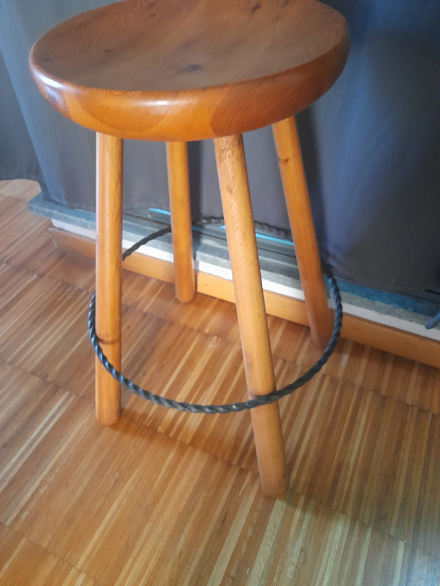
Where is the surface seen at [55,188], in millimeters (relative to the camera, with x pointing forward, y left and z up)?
(906, 368, 233)

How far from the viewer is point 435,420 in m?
0.67

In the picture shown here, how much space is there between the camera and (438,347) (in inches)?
27.6

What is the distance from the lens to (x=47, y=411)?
28.5 inches

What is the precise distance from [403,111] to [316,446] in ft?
1.67

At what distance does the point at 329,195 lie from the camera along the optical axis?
0.65m

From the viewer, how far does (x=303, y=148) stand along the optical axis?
624 millimetres

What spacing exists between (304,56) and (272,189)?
1.13 ft

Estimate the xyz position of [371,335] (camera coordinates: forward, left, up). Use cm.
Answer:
(76, -28, -8)

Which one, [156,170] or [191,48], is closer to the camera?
[191,48]

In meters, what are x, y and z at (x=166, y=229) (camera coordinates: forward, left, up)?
(0.81, 0.11, 0.13)

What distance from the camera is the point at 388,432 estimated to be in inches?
26.2

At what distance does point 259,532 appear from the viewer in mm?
580

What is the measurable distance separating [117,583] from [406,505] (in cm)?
42

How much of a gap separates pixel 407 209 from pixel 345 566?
1.65ft

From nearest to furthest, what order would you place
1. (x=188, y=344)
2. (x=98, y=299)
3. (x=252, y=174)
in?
(x=98, y=299) < (x=252, y=174) < (x=188, y=344)

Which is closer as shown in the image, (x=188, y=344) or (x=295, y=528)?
(x=295, y=528)

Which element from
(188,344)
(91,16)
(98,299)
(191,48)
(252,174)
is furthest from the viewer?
(188,344)

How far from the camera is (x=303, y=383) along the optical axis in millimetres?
533

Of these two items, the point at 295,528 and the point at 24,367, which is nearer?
the point at 295,528

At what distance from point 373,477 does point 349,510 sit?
6cm

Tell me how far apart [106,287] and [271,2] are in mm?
396

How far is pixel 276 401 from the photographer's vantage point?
1.71 feet
